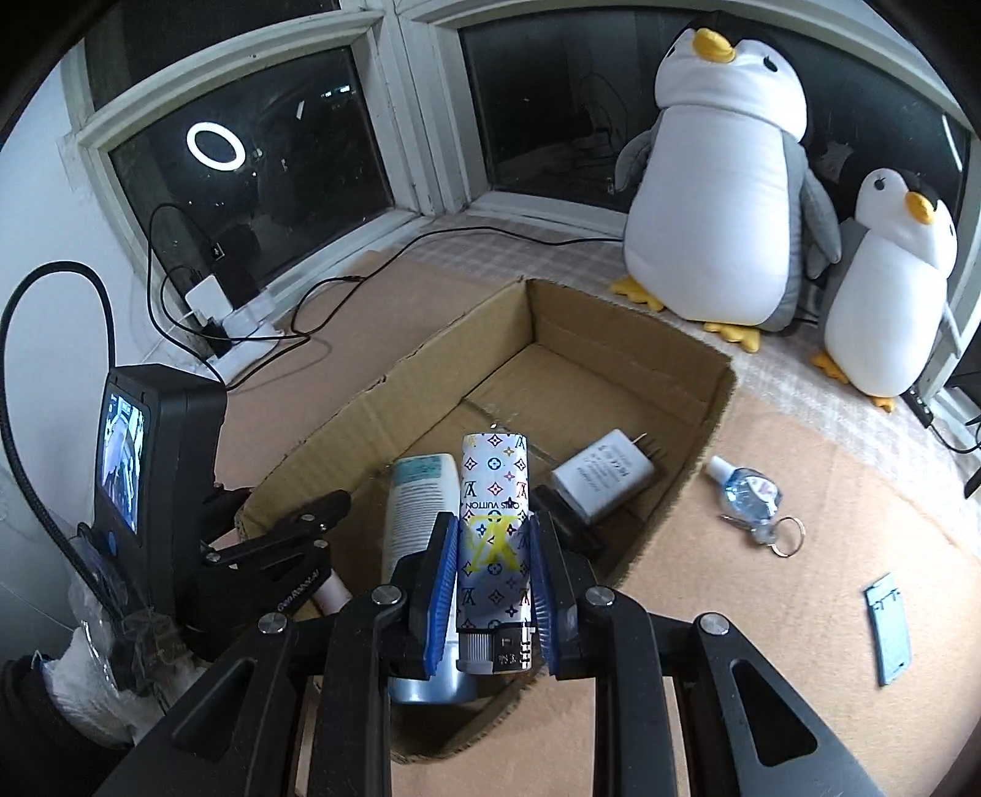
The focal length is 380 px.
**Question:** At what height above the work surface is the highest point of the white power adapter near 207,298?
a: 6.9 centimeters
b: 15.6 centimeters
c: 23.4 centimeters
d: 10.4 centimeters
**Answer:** d

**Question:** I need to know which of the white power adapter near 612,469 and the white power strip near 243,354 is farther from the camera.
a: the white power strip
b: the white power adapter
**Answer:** a

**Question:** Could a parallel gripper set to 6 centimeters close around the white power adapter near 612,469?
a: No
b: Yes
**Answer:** b

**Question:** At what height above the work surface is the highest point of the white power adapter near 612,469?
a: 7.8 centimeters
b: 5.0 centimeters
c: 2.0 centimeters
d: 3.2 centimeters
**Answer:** d

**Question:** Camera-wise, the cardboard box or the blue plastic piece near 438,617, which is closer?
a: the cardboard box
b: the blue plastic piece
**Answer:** b

